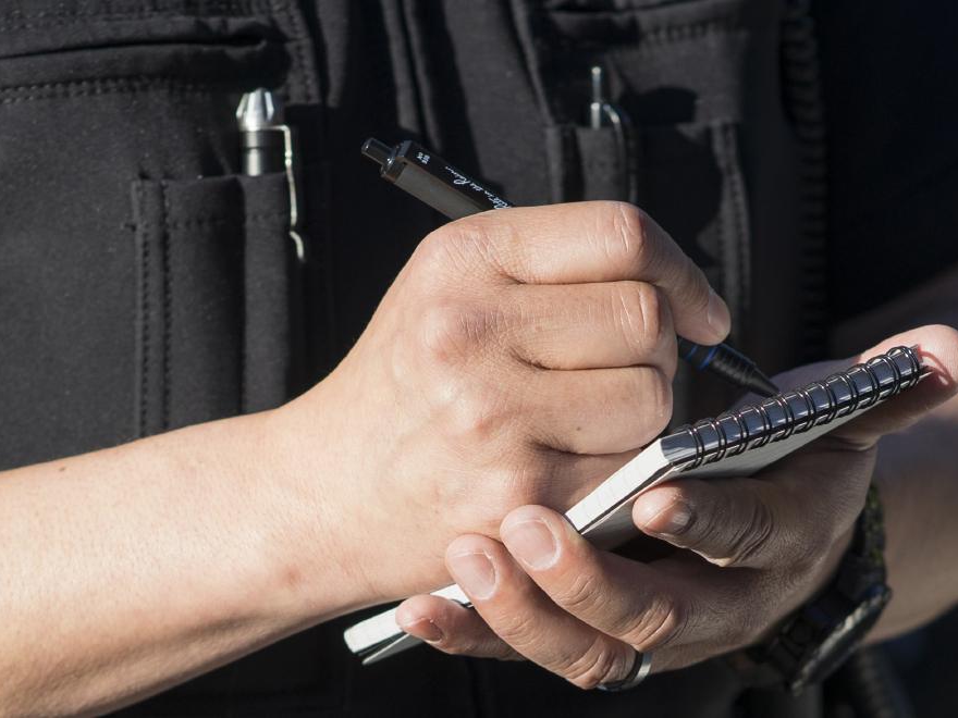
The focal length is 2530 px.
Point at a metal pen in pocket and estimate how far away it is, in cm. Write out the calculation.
Location: (270, 150)
Edge pixels: (252, 91), (302, 260)
Apparent size = √((302 − 252)² + (260 − 91)²) = 176 px
Actual size ≈ 4.9 cm
Distance from the camera = focal length × actual size / apparent size = 2530 × 4.9 / 176 = 70.4 cm
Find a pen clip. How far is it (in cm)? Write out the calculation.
Location: (617, 127)
Edge pixels: (592, 66), (635, 201)
Apparent size = √((635 − 592)² + (201 − 66)²) = 142 px
Actual size ≈ 4.2 cm
Distance from the camera = focal length × actual size / apparent size = 2530 × 4.2 / 142 = 74.8 cm
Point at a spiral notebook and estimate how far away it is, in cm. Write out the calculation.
Location: (696, 457)
Edge pixels: (345, 640), (914, 353)
Apparent size = √((914 − 345)² + (640 − 353)²) = 637 px
Actual size ≈ 15.9 cm
Distance from the camera = focal length × actual size / apparent size = 2530 × 15.9 / 637 = 63.2 cm
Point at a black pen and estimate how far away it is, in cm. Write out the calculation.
Location: (479, 199)
Edge pixels: (365, 144), (772, 394)
Apparent size = √((772 − 365)² + (394 − 144)²) = 478 px
Actual size ≈ 12.6 cm
Distance from the camera = focal length × actual size / apparent size = 2530 × 12.6 / 478 = 66.7 cm
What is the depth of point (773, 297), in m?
0.799
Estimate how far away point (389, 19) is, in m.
0.739
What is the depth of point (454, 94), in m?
0.748
